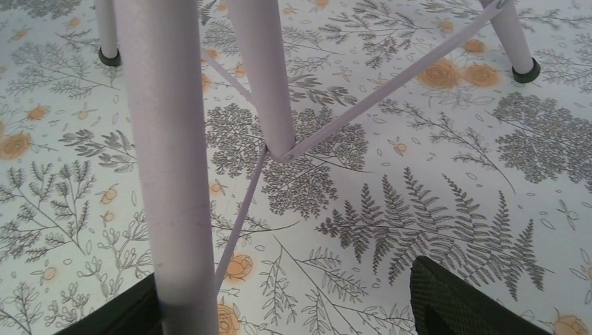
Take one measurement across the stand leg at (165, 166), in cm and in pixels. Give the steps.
Physical size ≈ 1.4 cm
Edge pixels: (138, 170), (206, 162)
Size in pixels = sqrt((206 - 138)^2 + (170 - 162)^2) = 68 px
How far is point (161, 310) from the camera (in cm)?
7.4
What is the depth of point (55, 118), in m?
0.290
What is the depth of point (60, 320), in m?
0.208
